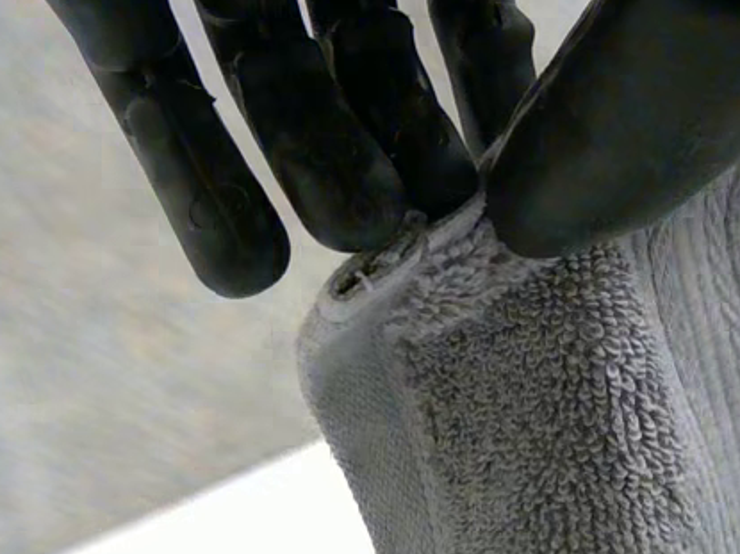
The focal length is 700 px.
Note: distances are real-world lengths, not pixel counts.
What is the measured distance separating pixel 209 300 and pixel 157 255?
58 millimetres

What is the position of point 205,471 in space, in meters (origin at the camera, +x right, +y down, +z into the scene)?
(-0.145, 0.174, 0.642)

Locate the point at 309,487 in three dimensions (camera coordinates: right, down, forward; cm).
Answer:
(-4.8, 17.2, 57.8)

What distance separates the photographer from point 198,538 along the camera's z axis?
551 millimetres

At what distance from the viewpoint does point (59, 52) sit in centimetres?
58.9

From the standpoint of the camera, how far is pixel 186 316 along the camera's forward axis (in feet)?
2.068

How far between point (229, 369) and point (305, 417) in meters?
0.086

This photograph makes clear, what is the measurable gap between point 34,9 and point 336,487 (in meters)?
0.448

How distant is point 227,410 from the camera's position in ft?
2.115

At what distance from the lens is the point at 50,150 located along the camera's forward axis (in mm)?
591

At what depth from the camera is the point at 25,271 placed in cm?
59.1

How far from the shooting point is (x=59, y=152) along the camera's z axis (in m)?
0.593

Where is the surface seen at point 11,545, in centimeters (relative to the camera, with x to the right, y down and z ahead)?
(-28.9, 21.9, 59.7)

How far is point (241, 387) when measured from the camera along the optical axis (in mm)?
648

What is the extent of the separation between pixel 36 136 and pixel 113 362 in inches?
7.60

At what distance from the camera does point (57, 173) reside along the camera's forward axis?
59.4 centimetres

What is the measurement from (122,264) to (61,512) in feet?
0.694

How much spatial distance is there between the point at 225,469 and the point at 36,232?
0.257m
